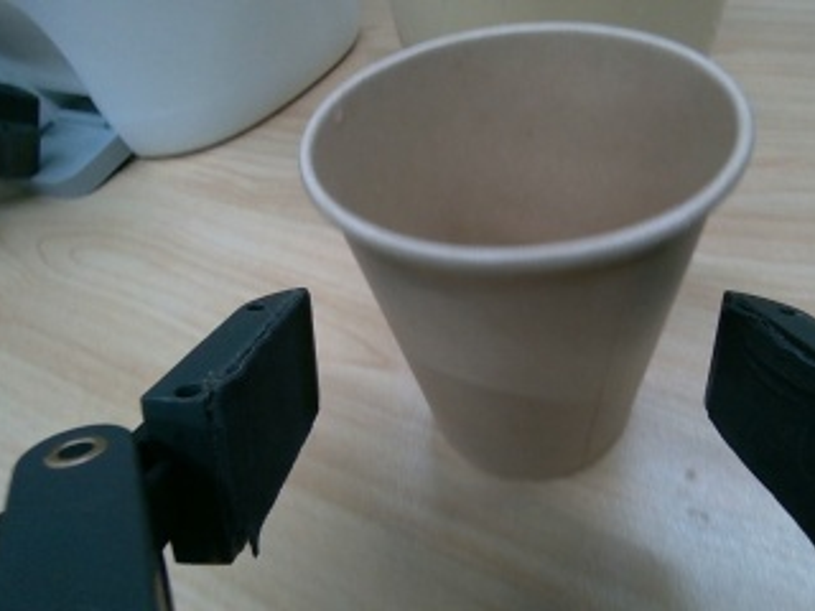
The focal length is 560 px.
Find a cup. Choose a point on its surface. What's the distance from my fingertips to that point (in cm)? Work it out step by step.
Where the fingertips would meet: at (511, 337), depth ≈ 11.2 cm
Cup: at (523, 159), depth ≈ 13.3 cm
Forward = object depth − fingertip depth = 13.3 − 11.2 = 2.1 cm
Right of the fingertips ≈ 0.5 cm
Down from the fingertips ≈ -4.2 cm
Total distance = √(forward² + right² + down²) = √(2.1² + 0.5² + (-4.2)²) = 4.7 cm
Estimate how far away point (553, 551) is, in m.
0.122
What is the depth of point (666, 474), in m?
0.131
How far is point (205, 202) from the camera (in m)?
0.234
